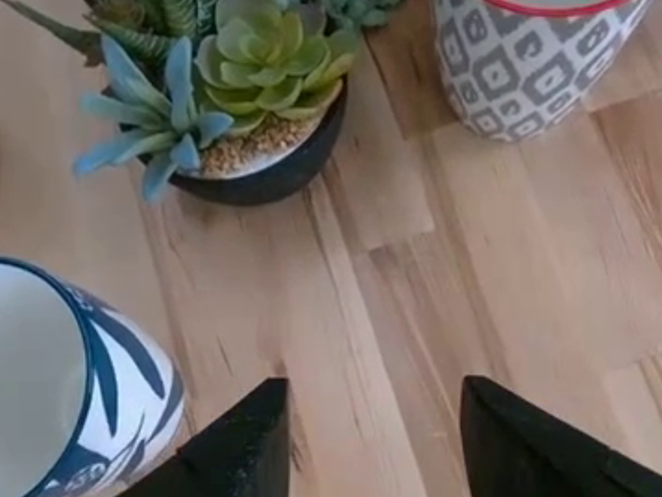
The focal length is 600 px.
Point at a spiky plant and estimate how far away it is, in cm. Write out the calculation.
Position in the image: (169, 130)
Opposite edges: (95, 94), (220, 134)
Size in the image = √((220 - 95)² + (134 - 94)²) = 131 px
Physical size ≈ 4.8 cm
Depth = focal length × physical size / size in the image = 600 × 4.8 / 131 = 22.0 cm
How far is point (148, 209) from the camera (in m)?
0.310
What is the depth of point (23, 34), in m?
0.348
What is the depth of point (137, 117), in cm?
22.2
